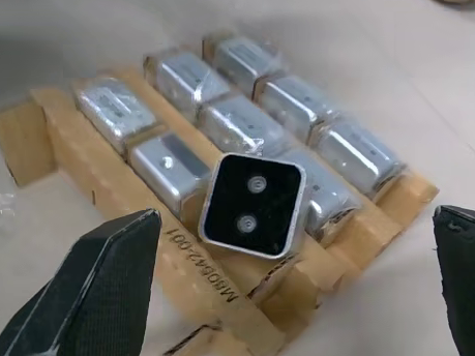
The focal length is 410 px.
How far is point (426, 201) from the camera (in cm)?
22.1
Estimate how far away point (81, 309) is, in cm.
6.1
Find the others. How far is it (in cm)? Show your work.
Pixel: (250, 204)
Edge pixels: (245, 253), (268, 158)
Size in the image = sqrt((268 - 245)**2 + (253 - 158)**2) = 98 px
True size ~ 4.2 cm
Distance from the camera = focal length * true size / size in the image = 410 * 4.2 / 98 = 17.6 cm
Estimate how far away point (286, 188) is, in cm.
17.3
